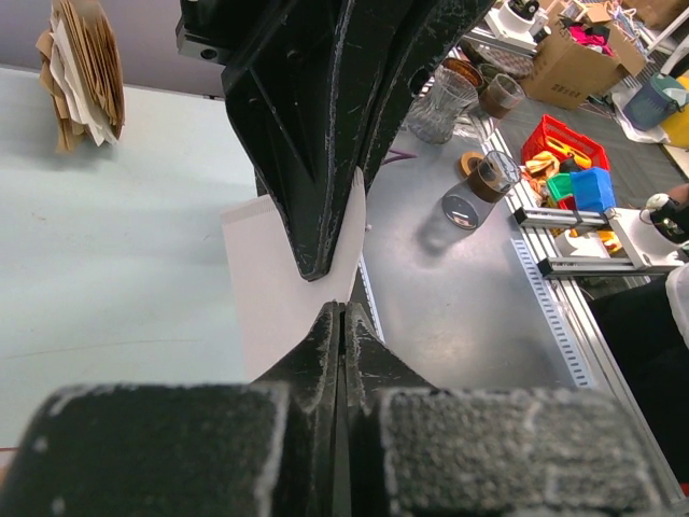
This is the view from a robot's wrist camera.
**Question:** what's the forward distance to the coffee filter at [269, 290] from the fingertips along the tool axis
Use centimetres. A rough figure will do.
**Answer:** 4 centimetres.

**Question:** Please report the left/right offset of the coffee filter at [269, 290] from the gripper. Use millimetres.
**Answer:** Left: 35 millimetres.

